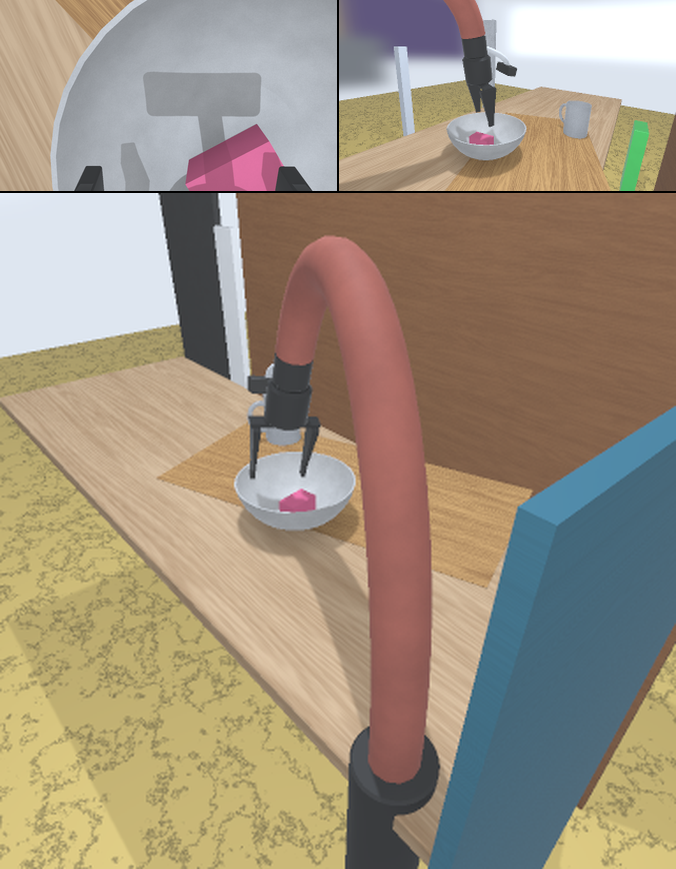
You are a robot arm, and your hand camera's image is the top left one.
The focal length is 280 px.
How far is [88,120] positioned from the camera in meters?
0.16

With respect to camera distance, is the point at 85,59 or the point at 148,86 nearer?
the point at 85,59

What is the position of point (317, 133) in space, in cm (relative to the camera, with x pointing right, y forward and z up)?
(9.7, 18.3, -2.5)

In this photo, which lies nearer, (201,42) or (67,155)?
(67,155)

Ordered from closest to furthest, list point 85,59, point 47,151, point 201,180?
point 85,59 → point 201,180 → point 47,151

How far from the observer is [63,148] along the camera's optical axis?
0.14 metres

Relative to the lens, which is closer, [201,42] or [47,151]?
[201,42]

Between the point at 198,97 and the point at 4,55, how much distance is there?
0.15m

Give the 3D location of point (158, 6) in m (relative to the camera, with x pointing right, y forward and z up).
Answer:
(-0.005, 0.133, 0.042)

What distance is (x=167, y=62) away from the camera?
0.17m

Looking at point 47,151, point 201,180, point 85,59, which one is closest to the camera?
point 85,59

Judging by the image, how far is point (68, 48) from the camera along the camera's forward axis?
20.4cm

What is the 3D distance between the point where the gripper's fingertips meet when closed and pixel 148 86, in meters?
0.07

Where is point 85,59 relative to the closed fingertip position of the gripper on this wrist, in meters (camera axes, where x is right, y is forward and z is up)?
(-0.048, 0.007, 0.054)

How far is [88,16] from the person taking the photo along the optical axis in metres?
0.20

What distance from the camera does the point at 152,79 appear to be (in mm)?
178

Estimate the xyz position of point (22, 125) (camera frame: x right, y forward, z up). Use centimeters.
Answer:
(-11.4, 21.8, -2.3)

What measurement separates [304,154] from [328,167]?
0.051 ft

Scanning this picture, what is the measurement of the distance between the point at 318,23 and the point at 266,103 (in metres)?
0.06

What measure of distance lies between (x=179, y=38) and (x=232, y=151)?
74mm

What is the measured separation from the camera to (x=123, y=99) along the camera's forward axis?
0.568 ft

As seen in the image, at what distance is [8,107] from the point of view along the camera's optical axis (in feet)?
0.71

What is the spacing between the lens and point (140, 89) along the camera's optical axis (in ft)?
0.58

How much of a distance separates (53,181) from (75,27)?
0.11 m

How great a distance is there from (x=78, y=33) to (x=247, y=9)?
4.65 inches
